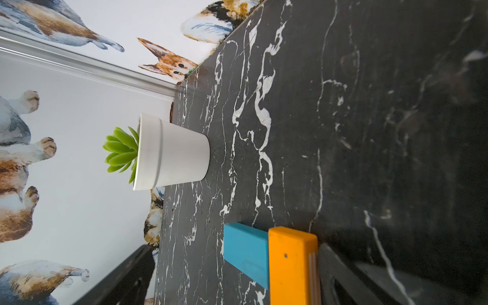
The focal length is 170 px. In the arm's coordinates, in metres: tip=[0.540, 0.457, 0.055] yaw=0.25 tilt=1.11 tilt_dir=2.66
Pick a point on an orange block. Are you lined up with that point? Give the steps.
Orange block: pixel (293, 246)
Where the gripper would land if it went straight down: (266, 245)
Gap right in the picture ≈ 0.022 m
Gap up in the picture ≈ 0.006 m
Picture right, in the arm's axes = (cos(yaw), sin(yaw)) = (cos(0.25), sin(0.25)) = (0.969, 0.247)
Picture up, in the arm's axes = (-sin(yaw), cos(yaw)) = (-0.247, 0.969)
Move = gap right × picture right + gap up × picture up = 0.022 × (0.969, 0.247) + 0.006 × (-0.247, 0.969) = (0.020, 0.011) m
Target = tip + move = (0.540, 0.457) + (0.020, 0.011) = (0.560, 0.468) m
Distance to move = √(0.020² + 0.011²) = 0.023 m
Lined up (within 0.02 m)? 0.023 ≥ 0.02, so no
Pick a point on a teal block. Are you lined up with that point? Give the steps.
Teal block: pixel (244, 239)
Where the gripper would land if it went straight down: (266, 245)
Gap right in the picture ≈ -0.022 m
Gap up in the picture ≈ -0.002 m
Picture right, in the arm's axes = (cos(yaw), sin(yaw)) = (cos(0.25), sin(0.25)) = (0.969, 0.247)
Picture up, in the arm's axes = (-sin(yaw), cos(yaw)) = (-0.247, 0.969)
Move = gap right × picture right + gap up × picture up = -0.022 × (0.969, 0.247) + (-0.002) × (-0.247, 0.969) = (-0.021, -0.007) m
Target = tip + move = (0.540, 0.457) + (-0.021, -0.007) = (0.519, 0.450) m
Distance to move = √((-0.021)² + (-0.007)²) = 0.022 m
Lined up (within 0.02 m)? 0.022 ≥ 0.02, so no
